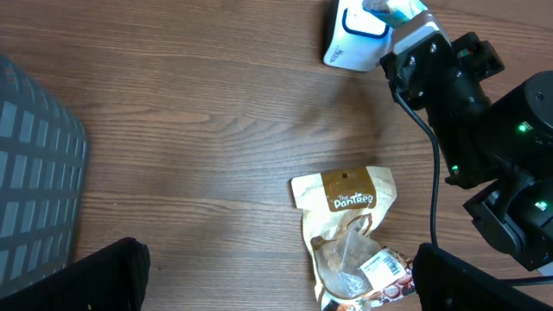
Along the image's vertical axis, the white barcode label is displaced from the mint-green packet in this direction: down.
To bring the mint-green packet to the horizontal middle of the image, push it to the left.
